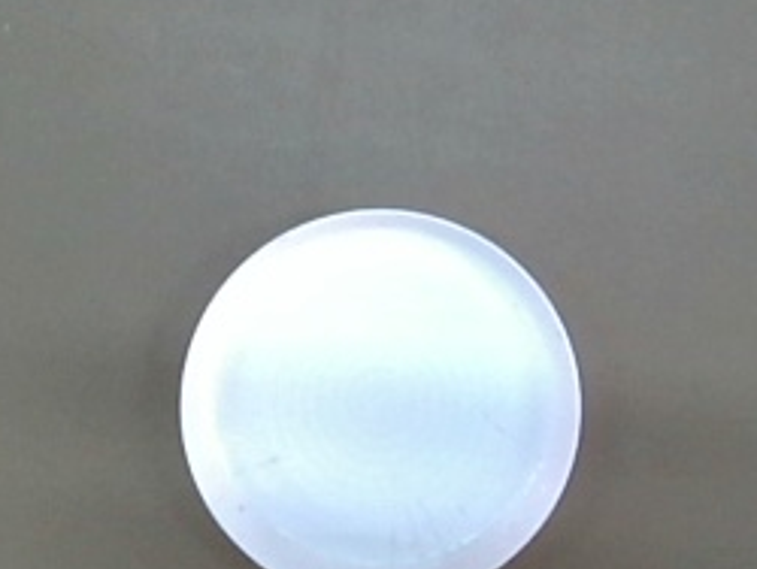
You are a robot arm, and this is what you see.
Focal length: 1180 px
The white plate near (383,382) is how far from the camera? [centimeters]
55.0
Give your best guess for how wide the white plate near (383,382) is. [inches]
7.2
